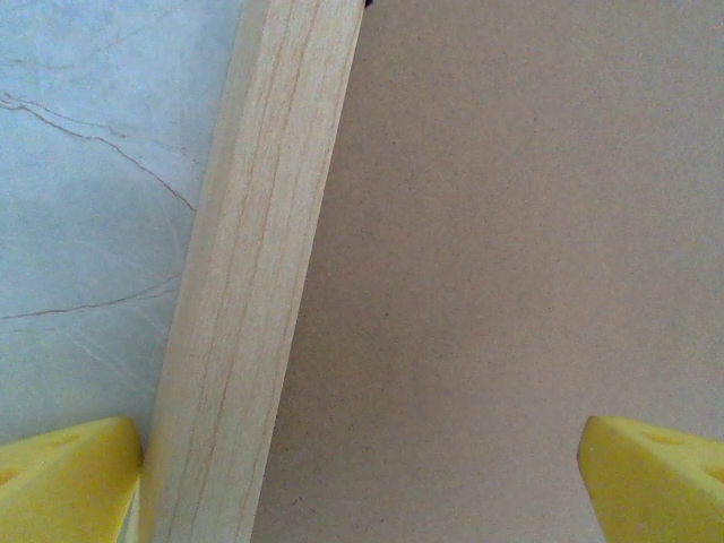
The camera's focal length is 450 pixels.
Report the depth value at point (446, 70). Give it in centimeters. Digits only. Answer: 12.5
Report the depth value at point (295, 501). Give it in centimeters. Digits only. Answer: 11.4
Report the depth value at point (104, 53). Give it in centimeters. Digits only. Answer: 8.6
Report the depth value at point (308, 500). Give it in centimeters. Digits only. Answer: 11.6
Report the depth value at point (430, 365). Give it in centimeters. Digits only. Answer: 13.1
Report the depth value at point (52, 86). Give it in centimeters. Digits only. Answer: 8.2
